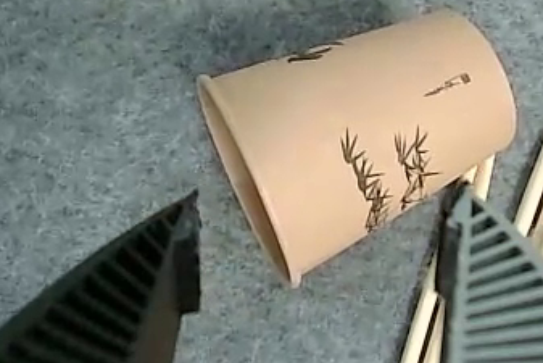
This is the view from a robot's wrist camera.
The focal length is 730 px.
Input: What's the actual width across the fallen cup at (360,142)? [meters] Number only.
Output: 0.058
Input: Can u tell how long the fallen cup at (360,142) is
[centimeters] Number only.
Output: 10.5
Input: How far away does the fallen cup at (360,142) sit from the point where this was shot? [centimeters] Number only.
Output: 21.4
